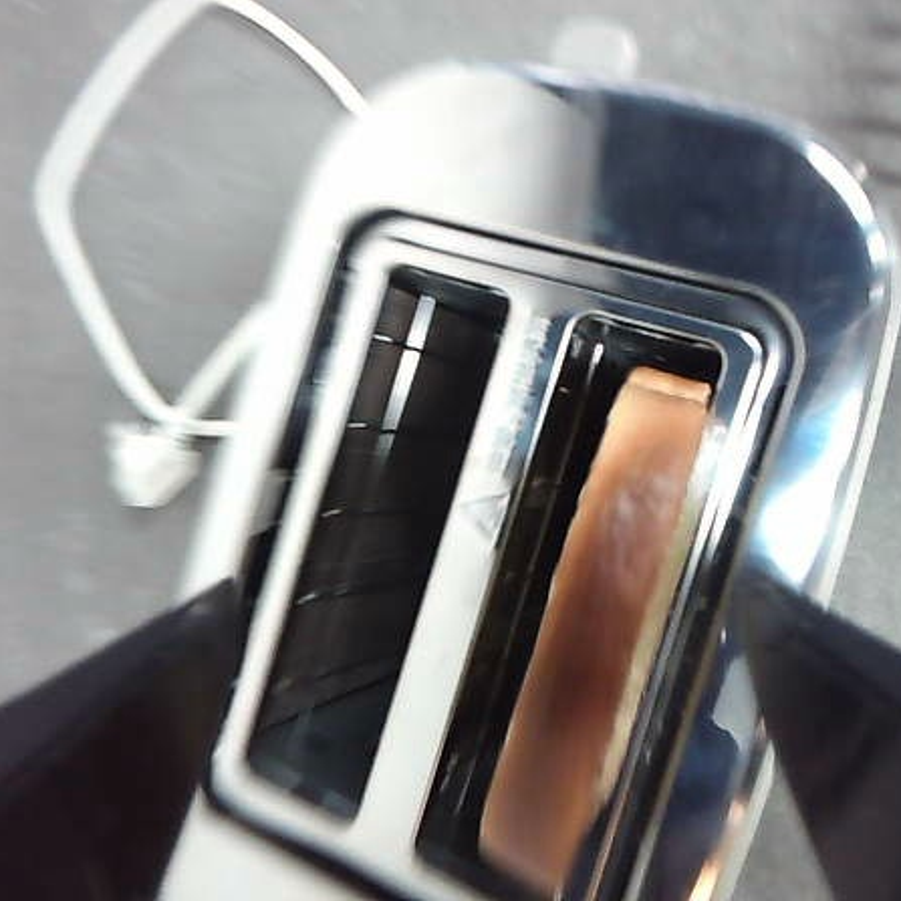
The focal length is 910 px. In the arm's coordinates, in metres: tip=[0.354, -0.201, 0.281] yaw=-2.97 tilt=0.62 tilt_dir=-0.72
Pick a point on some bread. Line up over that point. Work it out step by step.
Bread: pixel (621, 563)
Spot straight below the gripper: (636, 573)
Offset right in the image ≈ -0.004 m
Offset up in the image ≈ 0.003 m
Image right, in the arm's axes = (cos(yaw), sin(yaw)) = (cos(-2.97), sin(-2.97)) = (-0.985, -0.171)
Image up, in the arm's axes = (-sin(yaw), cos(yaw)) = (0.171, -0.985)
Move = offset right × image right + offset up × image up = -0.004 × (-0.985, -0.171) + 0.003 × (0.171, -0.985) = (0.004, -0.002) m
Goal = tip + move = (0.354, -0.201) + (0.004, -0.002) = (0.358, -0.203) m
Length of the move = √(0.004² + (-0.002)²) = 0.004 m
Lined up before moving (within 0.02 m)? 0.004 < 0.02, so yes
